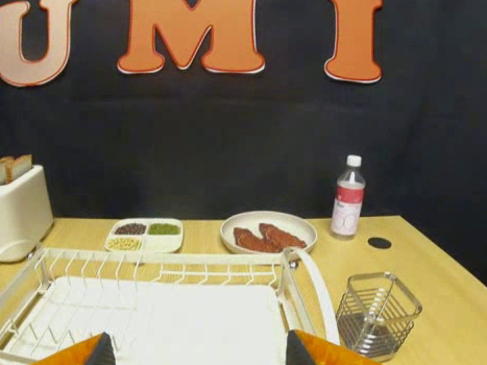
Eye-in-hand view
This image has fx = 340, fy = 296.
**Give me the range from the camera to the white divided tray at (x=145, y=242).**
The camera is 64.4 centimeters from the white divided tray at (x=145, y=242).

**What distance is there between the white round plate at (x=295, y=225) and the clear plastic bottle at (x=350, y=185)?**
Around 15.3 centimeters, point to point.

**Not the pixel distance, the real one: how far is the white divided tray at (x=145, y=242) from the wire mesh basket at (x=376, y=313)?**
Just about 43.4 centimeters.

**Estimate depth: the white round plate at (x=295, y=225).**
69.7 centimeters from the camera.

